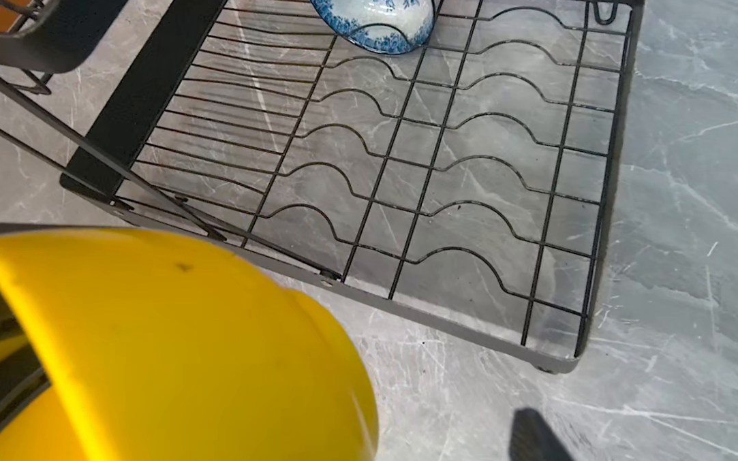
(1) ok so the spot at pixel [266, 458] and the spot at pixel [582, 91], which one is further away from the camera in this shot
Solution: The spot at pixel [582, 91]
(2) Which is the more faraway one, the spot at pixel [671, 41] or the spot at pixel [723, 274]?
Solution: The spot at pixel [671, 41]
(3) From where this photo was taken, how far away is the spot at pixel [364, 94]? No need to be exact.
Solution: About 41 centimeters
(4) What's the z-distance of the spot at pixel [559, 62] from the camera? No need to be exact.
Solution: About 35 centimeters
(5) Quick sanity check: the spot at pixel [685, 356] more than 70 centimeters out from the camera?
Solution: No
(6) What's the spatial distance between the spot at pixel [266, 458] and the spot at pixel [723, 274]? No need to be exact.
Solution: About 33 centimeters
